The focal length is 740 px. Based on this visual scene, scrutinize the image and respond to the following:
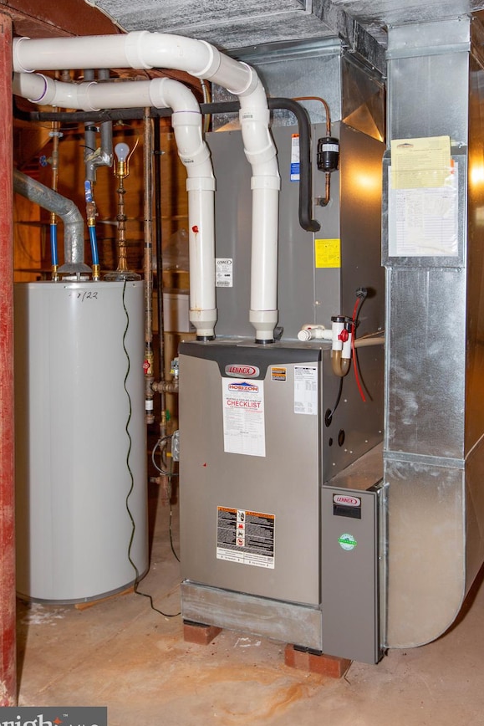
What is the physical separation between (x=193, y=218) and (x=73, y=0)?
0.86 m

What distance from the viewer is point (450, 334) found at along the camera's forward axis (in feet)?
8.13

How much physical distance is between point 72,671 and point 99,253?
3.72 m

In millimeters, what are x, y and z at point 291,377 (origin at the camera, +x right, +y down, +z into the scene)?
(176, 52, 2630)

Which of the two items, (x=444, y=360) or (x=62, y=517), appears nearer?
(x=444, y=360)

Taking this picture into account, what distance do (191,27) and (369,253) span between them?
1.13 metres

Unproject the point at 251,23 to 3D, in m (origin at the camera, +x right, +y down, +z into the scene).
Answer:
(0.03, -1.19, 2.57)

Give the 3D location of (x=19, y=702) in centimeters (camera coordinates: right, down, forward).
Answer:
(-75, 114, 250)

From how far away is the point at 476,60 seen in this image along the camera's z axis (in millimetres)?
2489

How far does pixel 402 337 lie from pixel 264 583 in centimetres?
104

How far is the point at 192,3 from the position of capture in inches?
94.6

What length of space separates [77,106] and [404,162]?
134 centimetres

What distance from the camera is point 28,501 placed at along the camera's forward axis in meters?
3.13

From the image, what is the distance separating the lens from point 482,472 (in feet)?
9.20

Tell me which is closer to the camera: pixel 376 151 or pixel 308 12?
pixel 308 12

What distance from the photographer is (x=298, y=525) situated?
2680 millimetres

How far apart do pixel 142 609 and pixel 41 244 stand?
395 centimetres

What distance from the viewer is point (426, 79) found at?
246cm

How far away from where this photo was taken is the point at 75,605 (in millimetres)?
3285

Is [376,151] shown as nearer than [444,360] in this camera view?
No

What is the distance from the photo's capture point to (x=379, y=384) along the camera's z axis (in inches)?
128
